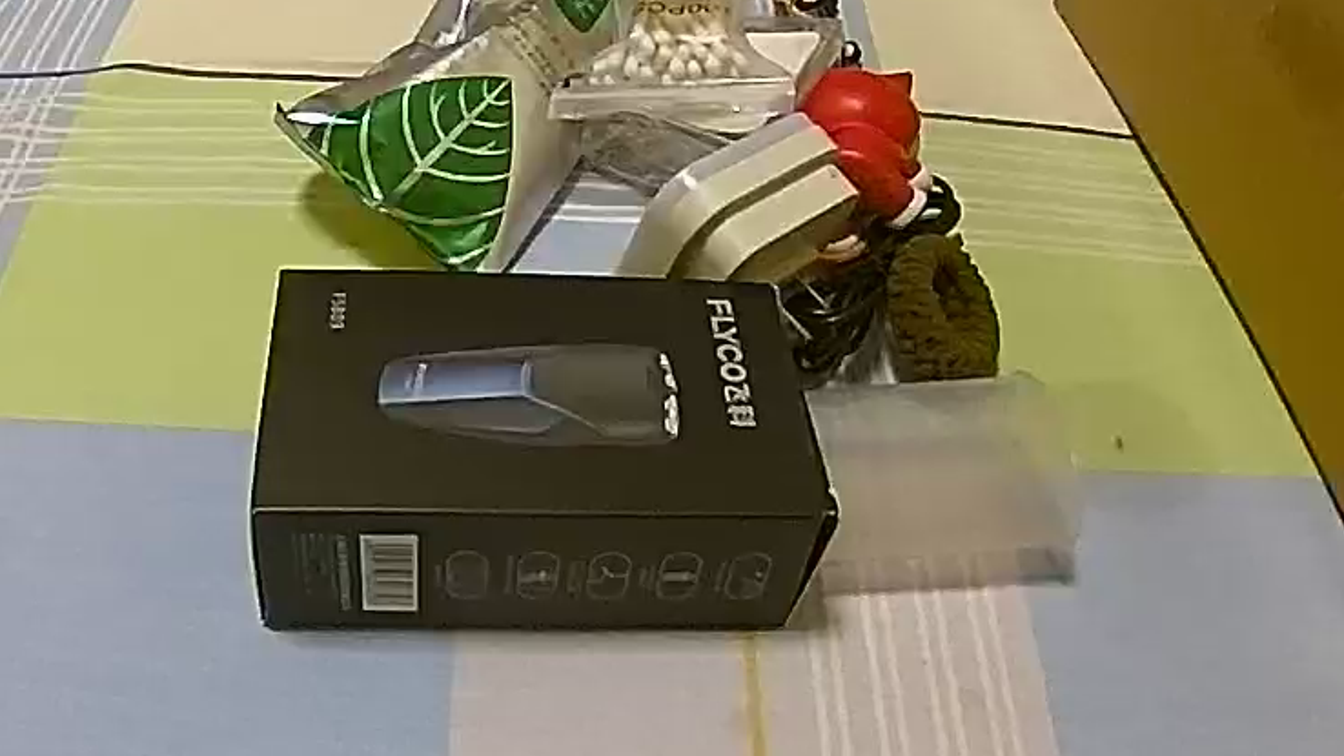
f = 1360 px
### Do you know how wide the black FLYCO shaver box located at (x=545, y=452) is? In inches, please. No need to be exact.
Somewhere near 3 in.

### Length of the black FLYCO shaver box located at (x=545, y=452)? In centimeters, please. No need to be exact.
Approximately 13 cm.

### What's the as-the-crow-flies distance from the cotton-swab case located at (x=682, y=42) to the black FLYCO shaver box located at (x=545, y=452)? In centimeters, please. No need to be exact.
They're about 19 cm apart.

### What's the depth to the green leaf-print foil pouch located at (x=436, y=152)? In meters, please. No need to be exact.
0.37 m from the camera.

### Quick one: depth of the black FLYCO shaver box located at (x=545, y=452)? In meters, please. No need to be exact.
Roughly 0.30 m.

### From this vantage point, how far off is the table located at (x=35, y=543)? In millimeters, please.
Close to 335 mm.

